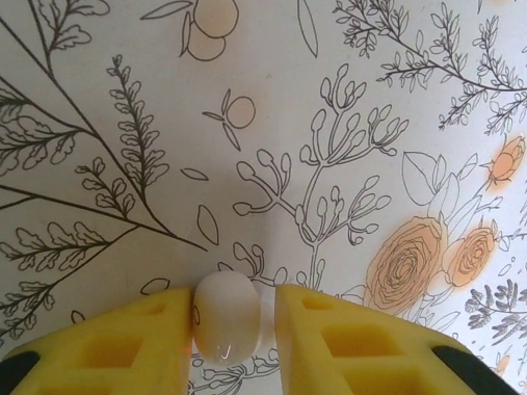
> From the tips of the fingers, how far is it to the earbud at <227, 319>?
0.6 centimeters.
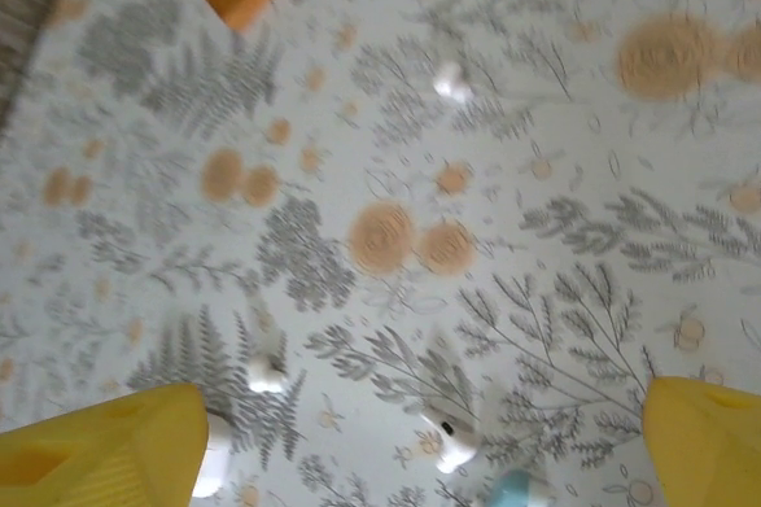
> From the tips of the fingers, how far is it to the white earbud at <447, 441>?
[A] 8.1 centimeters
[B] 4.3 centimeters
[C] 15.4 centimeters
[C] 15.4 centimeters
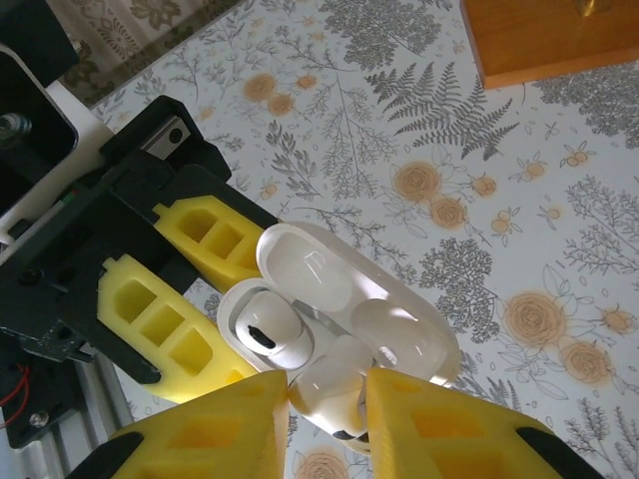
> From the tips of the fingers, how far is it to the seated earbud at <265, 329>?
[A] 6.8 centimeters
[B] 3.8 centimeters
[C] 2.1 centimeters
[C] 2.1 centimeters
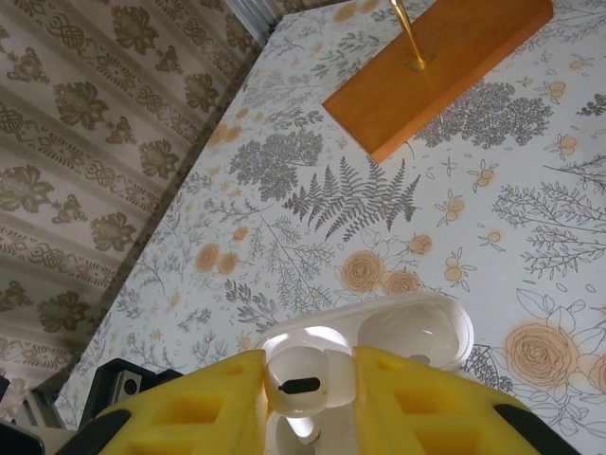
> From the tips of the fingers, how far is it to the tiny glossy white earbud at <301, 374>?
0.7 centimeters.
